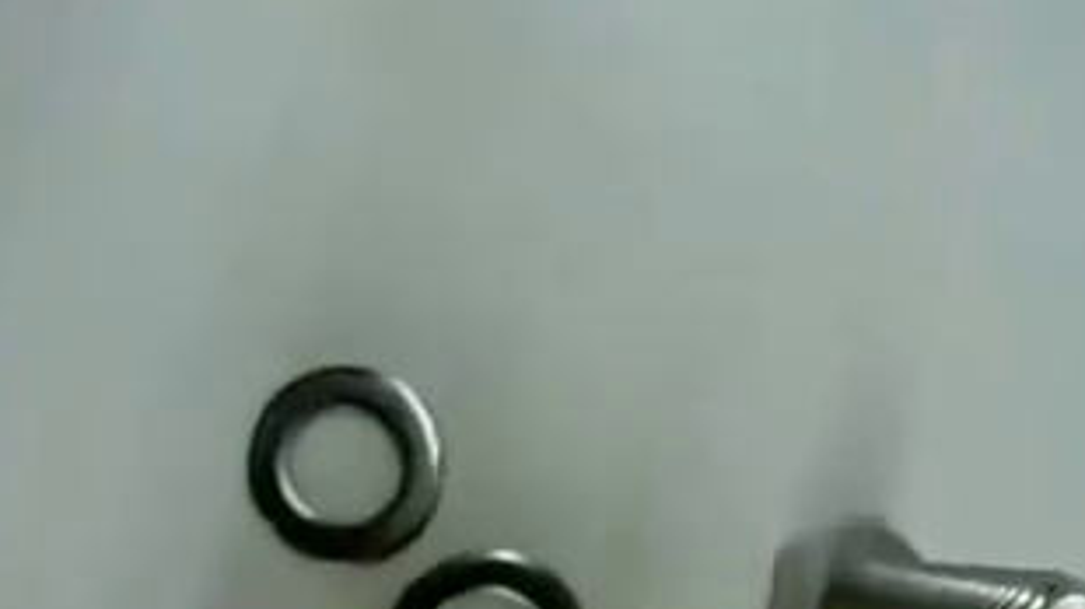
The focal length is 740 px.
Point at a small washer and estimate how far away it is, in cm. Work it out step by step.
Position in the image: (316, 393)
Edges: (250, 465), (442, 465)
Apparent size = 442 - 250 = 192 px
True size ~ 3.5 cm
Depth = focal length * true size / apparent size = 740 * 3.5 / 192 = 13.5 cm
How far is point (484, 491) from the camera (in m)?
0.127
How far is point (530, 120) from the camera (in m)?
0.144
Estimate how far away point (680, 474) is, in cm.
12.6
